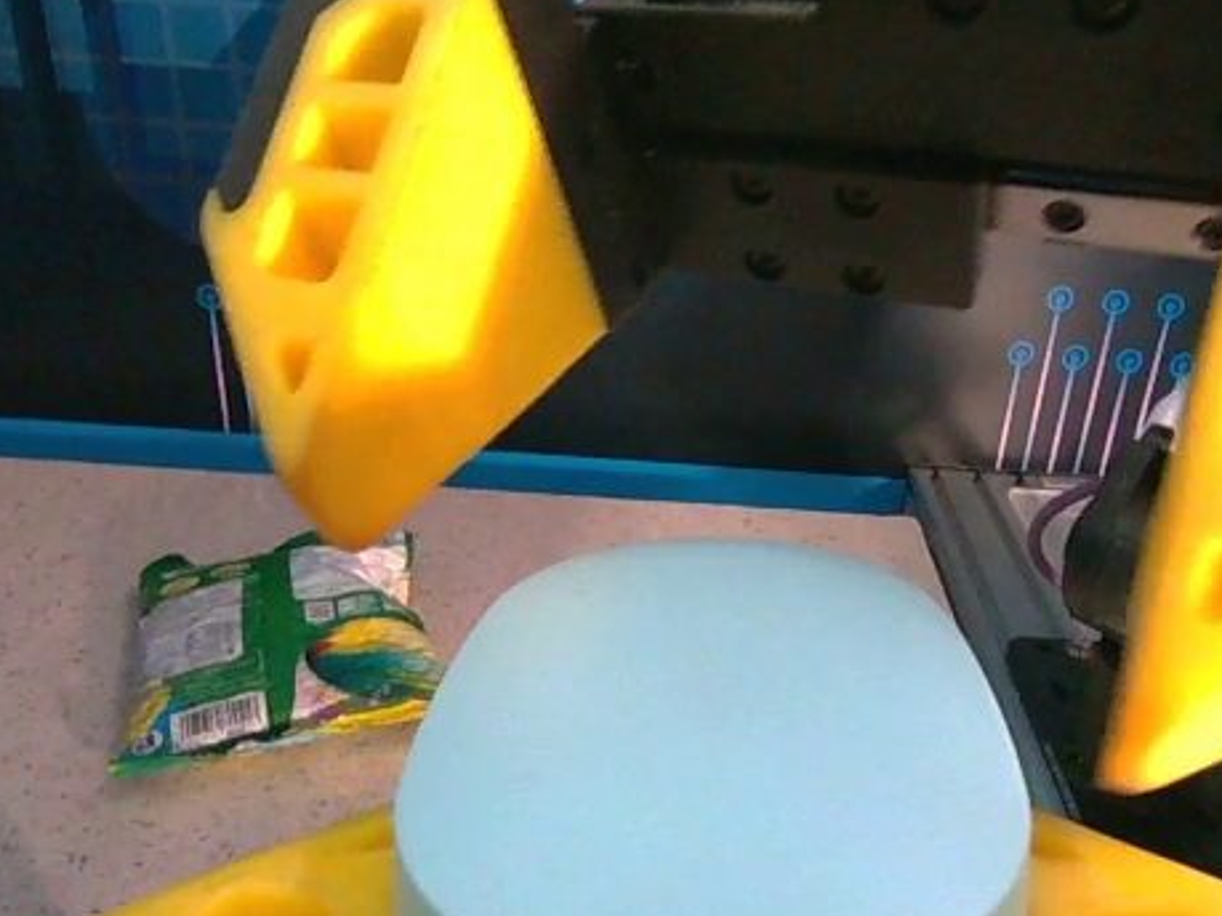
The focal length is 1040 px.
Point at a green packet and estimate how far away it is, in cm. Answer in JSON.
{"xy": [275, 653], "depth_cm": 43.9}
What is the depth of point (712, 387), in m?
0.696
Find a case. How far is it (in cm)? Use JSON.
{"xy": [714, 826], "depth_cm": 5.8}
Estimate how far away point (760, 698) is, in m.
0.068
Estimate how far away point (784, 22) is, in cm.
13.0
